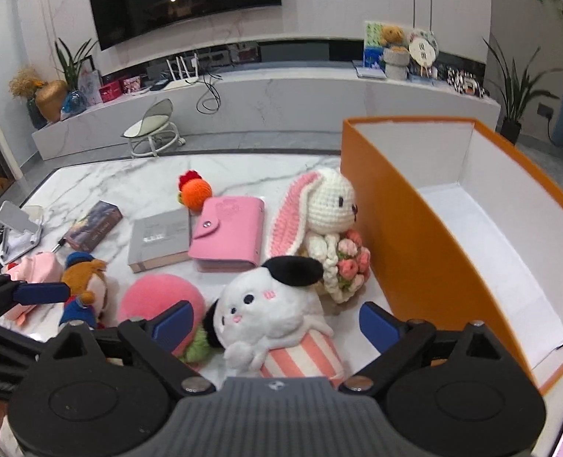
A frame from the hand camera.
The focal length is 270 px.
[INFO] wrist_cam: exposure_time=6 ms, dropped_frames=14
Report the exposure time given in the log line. The exposure time is 6 ms.
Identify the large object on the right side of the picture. An open box, orange outside and white inside
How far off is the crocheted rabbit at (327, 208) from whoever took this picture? Approx. 21.8 centimetres.
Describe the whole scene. Black robot parts are in the foreground, in front of a table holding plush and crocheted toys, a pink wallet-like item, some small boxes and a large open box. Behind it, a long low cabinet with plants and decorations runs along the wall below a dark screen.
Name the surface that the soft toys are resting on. A white marble-patterned table
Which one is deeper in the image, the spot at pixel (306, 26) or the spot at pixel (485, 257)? The spot at pixel (306, 26).
